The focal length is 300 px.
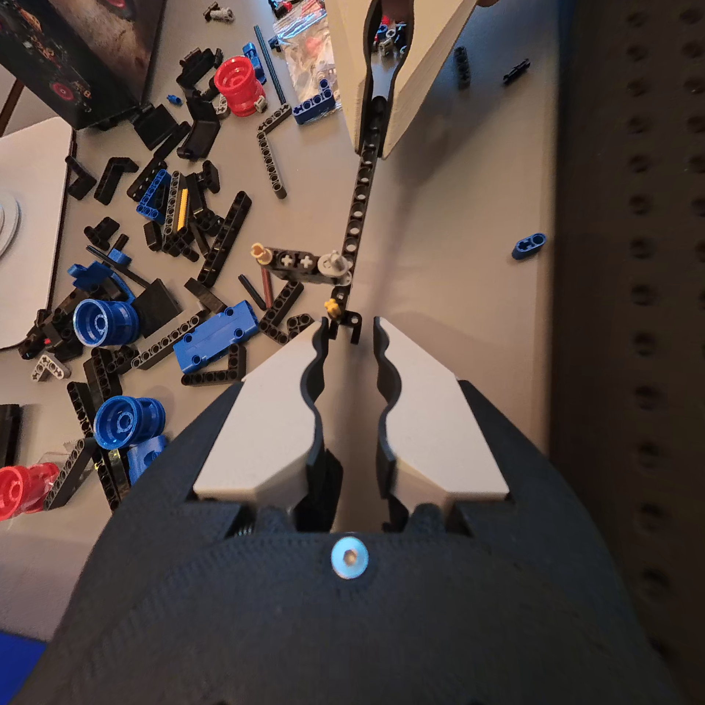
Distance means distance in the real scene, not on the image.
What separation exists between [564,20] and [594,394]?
22.9 cm

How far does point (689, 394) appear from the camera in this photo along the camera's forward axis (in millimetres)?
115

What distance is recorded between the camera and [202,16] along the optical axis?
0.890ft

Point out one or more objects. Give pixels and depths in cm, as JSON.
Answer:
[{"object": "small blue connector", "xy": [528, 246], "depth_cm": 15.7}, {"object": "dark studded mat", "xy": [629, 305], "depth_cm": 12.7}, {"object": "pin block", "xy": [301, 263], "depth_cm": 11.4}, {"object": "red wheel", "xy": [238, 86], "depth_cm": 21.2}, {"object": "beam", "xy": [354, 225], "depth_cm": 13.3}, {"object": "small black connector", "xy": [353, 324], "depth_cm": 14.3}]

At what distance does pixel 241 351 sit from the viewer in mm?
181

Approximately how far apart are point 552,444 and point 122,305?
10.40 inches

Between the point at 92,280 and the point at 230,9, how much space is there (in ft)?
0.889

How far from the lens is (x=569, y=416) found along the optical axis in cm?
13.0

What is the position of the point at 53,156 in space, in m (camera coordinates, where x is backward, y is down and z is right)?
(-0.269, -0.179, -0.272)

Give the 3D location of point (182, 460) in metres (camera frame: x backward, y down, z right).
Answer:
(-0.069, 0.025, -0.040)

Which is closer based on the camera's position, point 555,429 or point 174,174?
point 555,429

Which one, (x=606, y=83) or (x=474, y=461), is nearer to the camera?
(x=474, y=461)

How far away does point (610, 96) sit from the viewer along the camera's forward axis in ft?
0.488

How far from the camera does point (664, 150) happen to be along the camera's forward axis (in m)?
0.137

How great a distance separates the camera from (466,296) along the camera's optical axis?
0.163 metres

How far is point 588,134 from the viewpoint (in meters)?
0.150

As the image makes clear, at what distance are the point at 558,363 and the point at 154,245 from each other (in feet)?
0.872

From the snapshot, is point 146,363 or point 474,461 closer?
point 474,461
